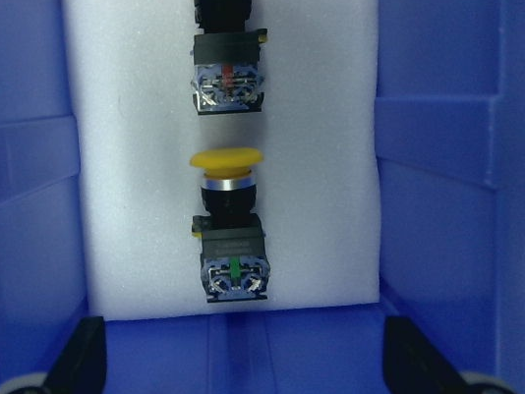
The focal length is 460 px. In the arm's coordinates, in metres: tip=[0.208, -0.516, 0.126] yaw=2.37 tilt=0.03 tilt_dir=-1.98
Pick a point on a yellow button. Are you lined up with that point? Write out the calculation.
Yellow button: at (227, 220)
Where the gripper would land: (240, 261)
Gap right in the image ≈ -0.006 m
Gap up in the image ≈ 0.021 m
Image right, in the arm's axes = (cos(yaw), sin(yaw)) = (cos(2.37), sin(2.37)) = (-0.717, 0.697)
Image up, in the arm's axes = (-sin(yaw), cos(yaw)) = (-0.697, -0.717)
Move = gap right * image right + gap up * image up = -0.006 * (-0.717, 0.697) + 0.021 * (-0.697, -0.717) = (-0.010, -0.019) m
New position = tip + move = (0.208, -0.516) + (-0.010, -0.019) = (0.198, -0.535) m
Length of the move = sqrt((-0.010)^2 + (-0.019)^2) = 0.021 m
Lined up (within 0.02 m)? 0.021 >= 0.02, so no
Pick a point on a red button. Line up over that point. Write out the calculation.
Red button: at (224, 43)
Where the gripper would land: (240, 261)
Gap right in the image ≈ -0.006 m
Gap up in the image ≈ 0.110 m
Image right, in the arm's axes = (cos(yaw), sin(yaw)) = (cos(2.37), sin(2.37)) = (-0.717, 0.697)
Image up, in the arm's axes = (-sin(yaw), cos(yaw)) = (-0.697, -0.717)
Move = gap right * image right + gap up * image up = -0.006 * (-0.717, 0.697) + 0.110 * (-0.697, -0.717) = (-0.072, -0.083) m
New position = tip + move = (0.208, -0.516) + (-0.072, -0.083) = (0.136, -0.599) m
Length of the move = sqrt((-0.072)^2 + (-0.083)^2) = 0.110 m
Lined up before moving (within 0.02 m)? 0.110 >= 0.02, so no
